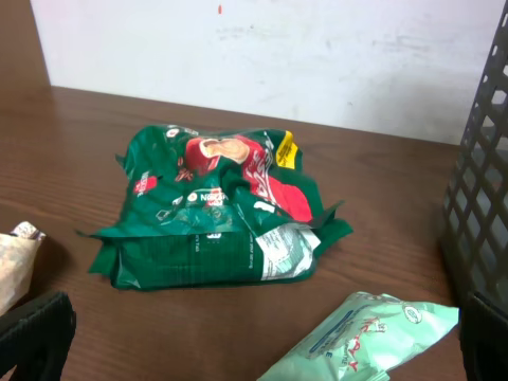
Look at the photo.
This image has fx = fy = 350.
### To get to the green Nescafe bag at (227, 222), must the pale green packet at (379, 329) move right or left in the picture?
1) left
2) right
1

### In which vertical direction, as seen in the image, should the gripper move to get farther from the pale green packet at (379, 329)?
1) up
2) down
1

